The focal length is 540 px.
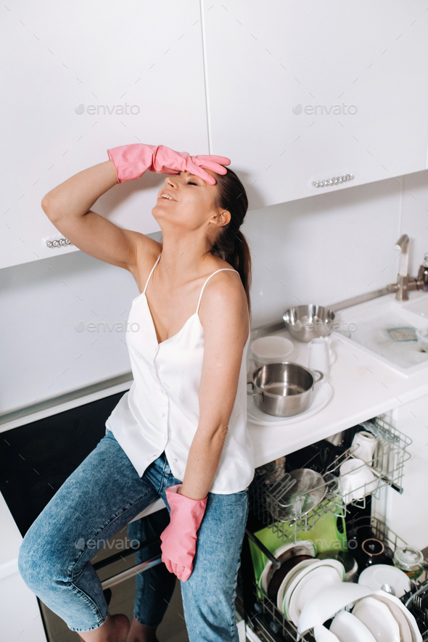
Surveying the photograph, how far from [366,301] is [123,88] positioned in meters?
1.39

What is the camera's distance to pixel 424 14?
149 cm

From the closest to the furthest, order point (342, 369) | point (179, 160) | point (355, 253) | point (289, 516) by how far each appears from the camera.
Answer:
point (179, 160), point (289, 516), point (342, 369), point (355, 253)

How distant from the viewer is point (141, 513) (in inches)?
52.9

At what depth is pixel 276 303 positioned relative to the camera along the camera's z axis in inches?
78.1

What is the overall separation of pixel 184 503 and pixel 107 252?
621 mm

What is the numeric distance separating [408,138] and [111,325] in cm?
106

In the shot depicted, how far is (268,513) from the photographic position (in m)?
1.54

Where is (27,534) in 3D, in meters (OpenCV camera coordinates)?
(-0.41, 0.47, 1.19)

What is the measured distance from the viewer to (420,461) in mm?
1751

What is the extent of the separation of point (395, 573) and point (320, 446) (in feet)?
1.35

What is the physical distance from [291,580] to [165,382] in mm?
692

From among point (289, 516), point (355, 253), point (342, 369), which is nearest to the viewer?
point (289, 516)

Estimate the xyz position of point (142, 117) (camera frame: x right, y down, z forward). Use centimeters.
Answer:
(-16, -45, 118)

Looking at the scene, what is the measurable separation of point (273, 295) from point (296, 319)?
0.12 metres

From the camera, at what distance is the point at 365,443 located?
1625 millimetres

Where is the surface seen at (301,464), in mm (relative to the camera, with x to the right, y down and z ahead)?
(274, 450, 1687)

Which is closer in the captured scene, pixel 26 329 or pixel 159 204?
pixel 159 204

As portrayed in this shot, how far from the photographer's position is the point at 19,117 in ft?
3.44

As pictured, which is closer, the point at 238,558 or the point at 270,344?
the point at 238,558

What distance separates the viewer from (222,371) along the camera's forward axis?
1188mm

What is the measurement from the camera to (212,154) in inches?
51.0
